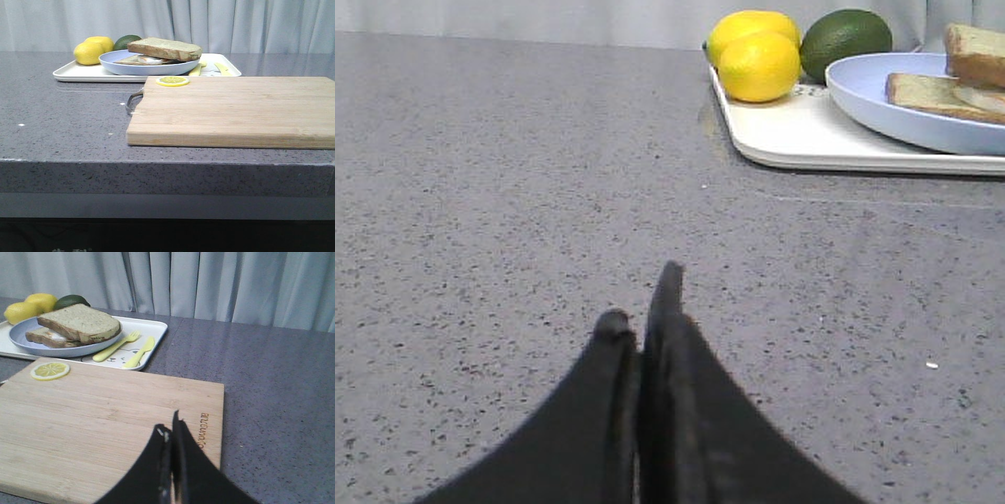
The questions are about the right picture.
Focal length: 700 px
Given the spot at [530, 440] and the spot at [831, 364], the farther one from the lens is the spot at [831, 364].
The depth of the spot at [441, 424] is 0.226 metres.
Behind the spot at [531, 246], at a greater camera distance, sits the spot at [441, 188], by 0.057 metres.
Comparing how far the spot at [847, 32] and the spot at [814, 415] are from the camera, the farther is the spot at [847, 32].
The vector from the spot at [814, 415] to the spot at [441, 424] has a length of 0.121 metres.
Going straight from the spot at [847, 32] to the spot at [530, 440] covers 0.588 metres.
